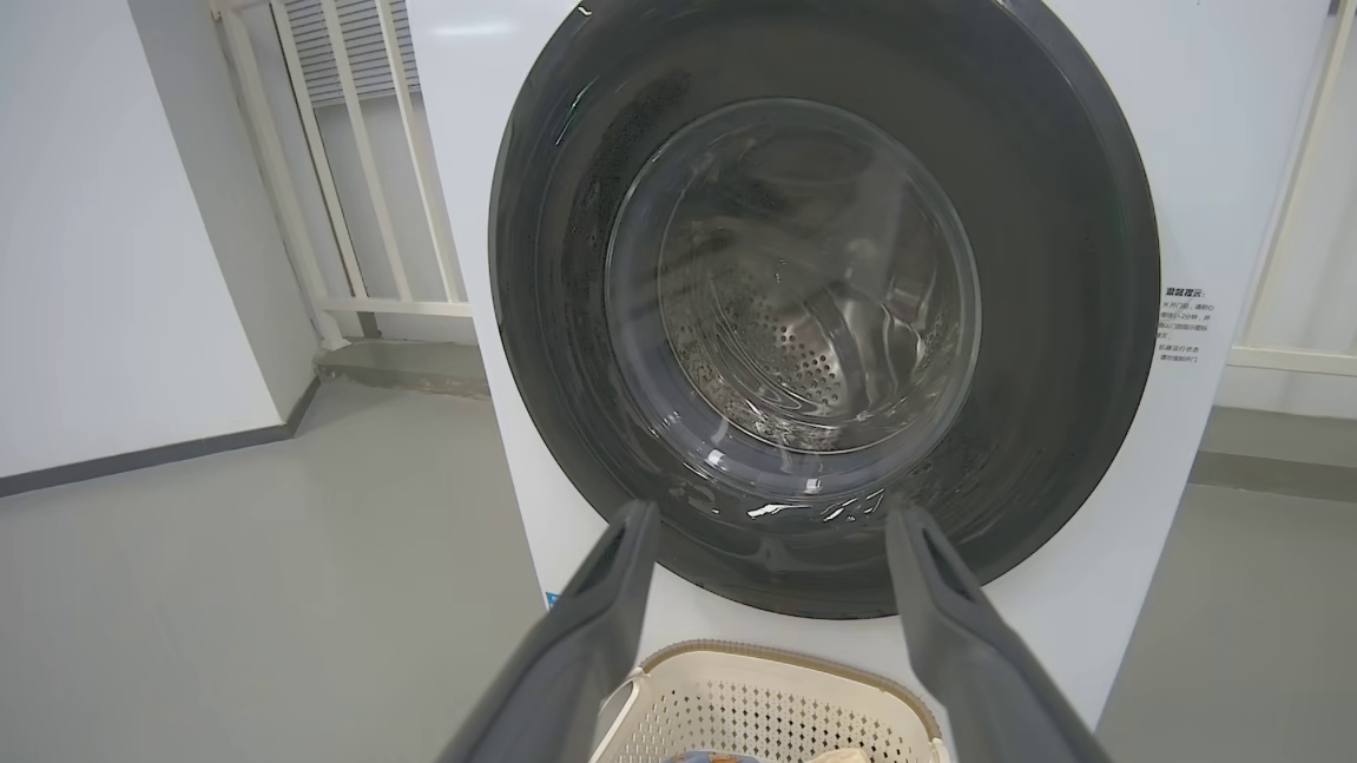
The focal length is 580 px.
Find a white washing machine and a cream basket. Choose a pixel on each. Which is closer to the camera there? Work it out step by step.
White washing machine: pixel (862, 228), depth ≈ 41.0 cm
Cream basket: pixel (772, 705), depth ≈ 56.9 cm
Comparison: 41.0 < 56.9
Closer: white washing machine
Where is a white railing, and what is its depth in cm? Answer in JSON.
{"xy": [1354, 363], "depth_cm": 97.1}
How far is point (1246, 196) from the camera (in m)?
0.315
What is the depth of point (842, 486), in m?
0.486
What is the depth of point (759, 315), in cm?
47.3
